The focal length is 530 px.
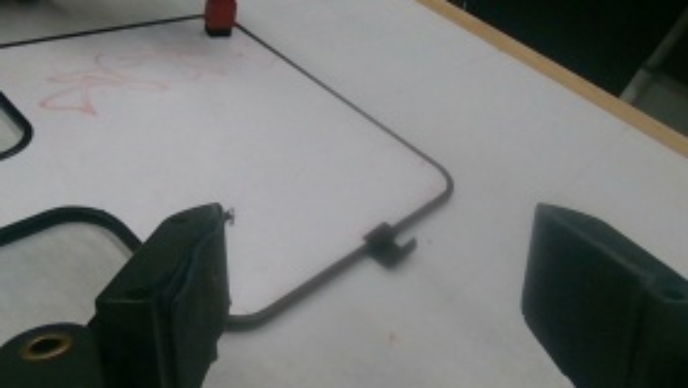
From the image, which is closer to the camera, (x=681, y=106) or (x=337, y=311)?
(x=337, y=311)

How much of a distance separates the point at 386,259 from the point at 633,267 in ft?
0.515

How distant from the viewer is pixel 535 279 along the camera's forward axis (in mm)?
98

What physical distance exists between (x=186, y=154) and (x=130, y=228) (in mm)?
52

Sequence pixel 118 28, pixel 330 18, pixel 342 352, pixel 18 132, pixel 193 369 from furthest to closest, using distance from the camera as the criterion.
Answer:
pixel 330 18 → pixel 118 28 → pixel 18 132 → pixel 342 352 → pixel 193 369

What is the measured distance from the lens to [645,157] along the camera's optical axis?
0.376 m

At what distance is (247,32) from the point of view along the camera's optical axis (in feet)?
1.149

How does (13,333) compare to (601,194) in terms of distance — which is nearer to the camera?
(13,333)

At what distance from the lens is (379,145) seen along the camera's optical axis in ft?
0.950

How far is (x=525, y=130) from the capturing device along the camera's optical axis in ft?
1.177

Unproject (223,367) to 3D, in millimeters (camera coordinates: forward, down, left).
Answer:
(170, 57, 40)

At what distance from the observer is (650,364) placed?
70mm

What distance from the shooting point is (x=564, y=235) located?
0.089 meters

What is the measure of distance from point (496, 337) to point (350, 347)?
6.4 cm

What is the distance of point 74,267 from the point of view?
7.20 inches

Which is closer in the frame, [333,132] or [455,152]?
[333,132]

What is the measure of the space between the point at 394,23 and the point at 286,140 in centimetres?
21.4

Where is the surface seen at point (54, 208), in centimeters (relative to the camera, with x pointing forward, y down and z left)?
(19.5, 0.5, 10.8)

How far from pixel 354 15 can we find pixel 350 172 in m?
0.210

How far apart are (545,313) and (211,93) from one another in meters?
0.230

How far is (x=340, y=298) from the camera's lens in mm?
206

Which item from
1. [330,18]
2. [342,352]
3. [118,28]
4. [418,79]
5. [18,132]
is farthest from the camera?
[330,18]

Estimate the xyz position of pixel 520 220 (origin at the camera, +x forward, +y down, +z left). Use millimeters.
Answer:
(280, 14, -93)
